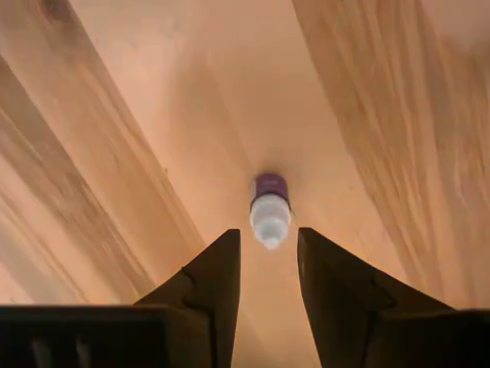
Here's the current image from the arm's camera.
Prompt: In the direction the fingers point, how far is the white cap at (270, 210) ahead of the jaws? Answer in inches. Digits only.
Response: 1.3

